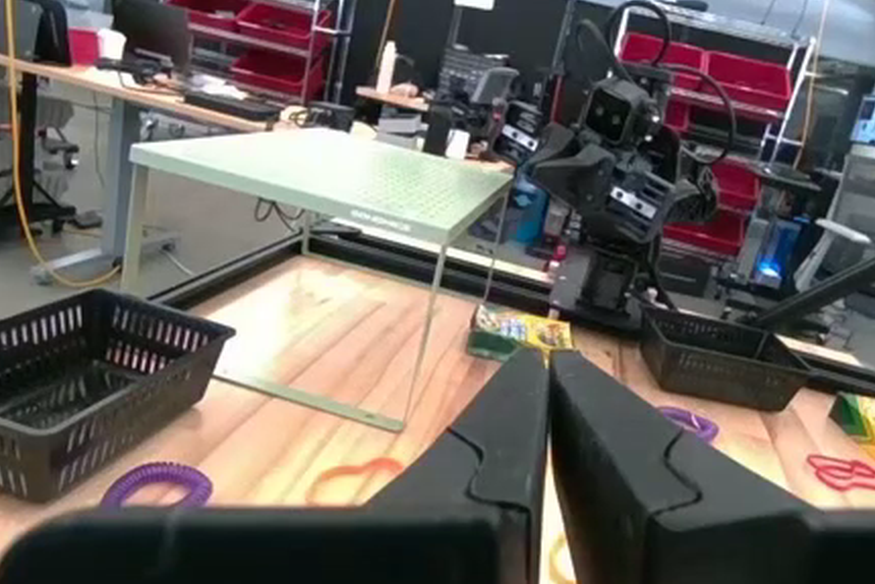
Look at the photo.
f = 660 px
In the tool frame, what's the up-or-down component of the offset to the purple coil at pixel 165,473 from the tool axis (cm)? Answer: down by 17.5 centimetres
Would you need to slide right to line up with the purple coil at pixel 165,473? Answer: no
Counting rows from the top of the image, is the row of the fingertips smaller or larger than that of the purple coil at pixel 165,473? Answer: smaller
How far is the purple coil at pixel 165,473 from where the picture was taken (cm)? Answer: roughly 36.3 centimetres
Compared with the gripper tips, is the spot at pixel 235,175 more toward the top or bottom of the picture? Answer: top
